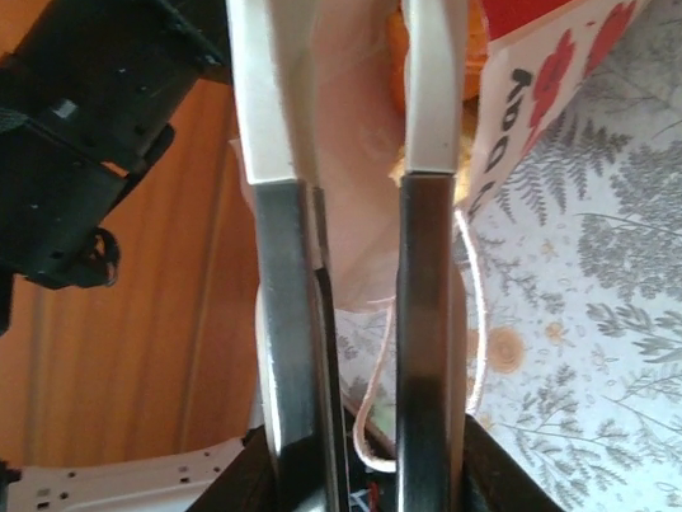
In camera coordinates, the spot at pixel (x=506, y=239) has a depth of 42.3 centimeters.
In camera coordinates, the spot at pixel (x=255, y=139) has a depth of 7.3 centimeters.
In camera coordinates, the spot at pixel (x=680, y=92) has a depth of 31.1 centimeters.
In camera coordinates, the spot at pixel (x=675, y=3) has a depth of 31.9 centimeters.
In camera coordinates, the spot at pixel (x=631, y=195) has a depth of 33.3 centimeters.
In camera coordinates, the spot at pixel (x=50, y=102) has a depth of 18.4 centimeters.
